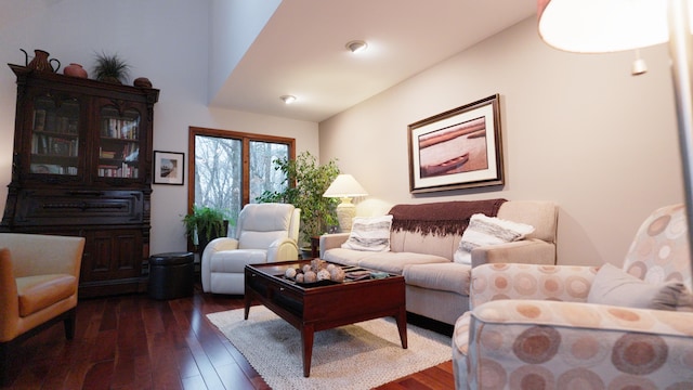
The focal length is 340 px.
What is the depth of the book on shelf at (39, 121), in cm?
335.7
